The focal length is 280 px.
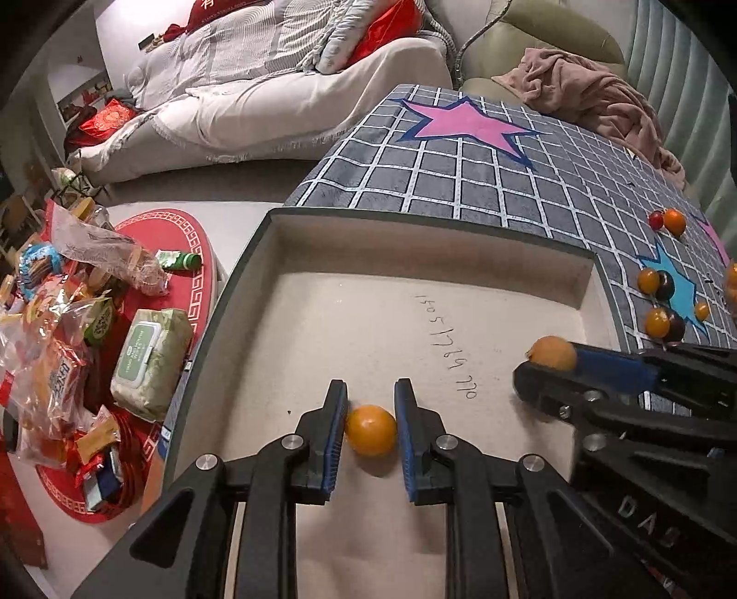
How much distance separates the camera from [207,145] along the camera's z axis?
2.992ft

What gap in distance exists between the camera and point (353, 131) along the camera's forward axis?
10.53 inches

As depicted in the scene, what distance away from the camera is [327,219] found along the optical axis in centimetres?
15.6

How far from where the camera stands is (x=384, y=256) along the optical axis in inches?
6.55

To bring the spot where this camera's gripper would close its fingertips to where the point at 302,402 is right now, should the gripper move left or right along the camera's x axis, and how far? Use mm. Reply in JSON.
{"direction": "left", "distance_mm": 33}

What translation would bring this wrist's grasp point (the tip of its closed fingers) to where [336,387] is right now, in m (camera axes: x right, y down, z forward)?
(-0.014, -0.006, -0.019)

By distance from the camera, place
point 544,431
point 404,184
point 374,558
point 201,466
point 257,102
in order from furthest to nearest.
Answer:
point 257,102 > point 404,184 > point 544,431 > point 374,558 > point 201,466

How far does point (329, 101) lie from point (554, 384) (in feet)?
3.081

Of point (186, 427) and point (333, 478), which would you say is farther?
point (186, 427)

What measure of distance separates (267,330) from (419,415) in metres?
0.096

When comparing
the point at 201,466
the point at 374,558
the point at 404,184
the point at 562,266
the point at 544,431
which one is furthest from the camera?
the point at 404,184

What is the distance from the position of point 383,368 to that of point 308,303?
0.057m

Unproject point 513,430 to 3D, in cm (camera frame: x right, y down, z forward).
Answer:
(6.8, 5.5, 11.7)

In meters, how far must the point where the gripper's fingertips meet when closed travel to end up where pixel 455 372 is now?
0.042

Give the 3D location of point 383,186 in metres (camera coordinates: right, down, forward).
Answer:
(0.009, -0.105, 0.216)

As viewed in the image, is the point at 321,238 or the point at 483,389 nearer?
the point at 483,389

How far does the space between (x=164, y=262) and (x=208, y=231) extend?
0.689 m

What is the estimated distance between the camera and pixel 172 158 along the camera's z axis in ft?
3.301

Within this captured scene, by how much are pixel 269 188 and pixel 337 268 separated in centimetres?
113.7

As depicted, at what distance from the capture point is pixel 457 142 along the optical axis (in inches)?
10.35

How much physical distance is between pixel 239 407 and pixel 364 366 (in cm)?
6.7

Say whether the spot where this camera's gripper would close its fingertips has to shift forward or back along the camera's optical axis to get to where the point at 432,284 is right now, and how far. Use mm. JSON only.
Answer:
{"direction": "forward", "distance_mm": 31}

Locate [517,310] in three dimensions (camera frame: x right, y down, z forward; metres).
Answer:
(0.085, -0.003, 0.151)

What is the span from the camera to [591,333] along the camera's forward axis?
13.7 cm

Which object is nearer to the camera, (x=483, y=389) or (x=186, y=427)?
(x=186, y=427)

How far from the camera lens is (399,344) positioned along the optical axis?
142mm

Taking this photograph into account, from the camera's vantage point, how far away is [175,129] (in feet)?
2.759
